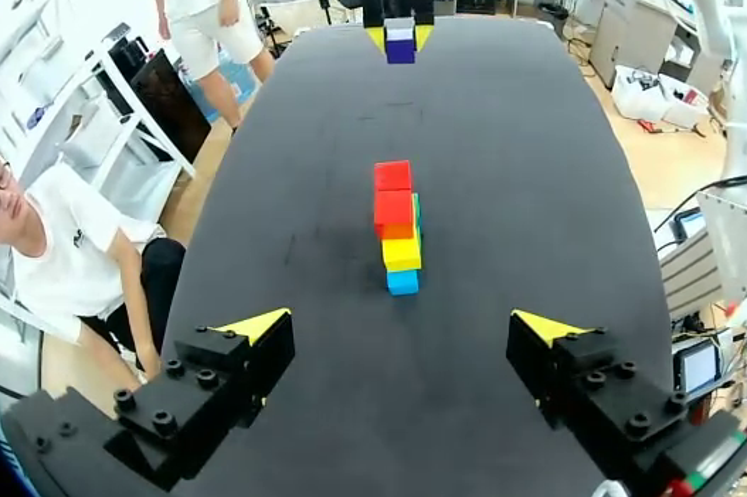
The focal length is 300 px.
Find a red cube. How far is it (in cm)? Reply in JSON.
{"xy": [390, 174], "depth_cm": 25.6}
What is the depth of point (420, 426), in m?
0.24
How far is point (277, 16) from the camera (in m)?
1.35
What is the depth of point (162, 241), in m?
0.53
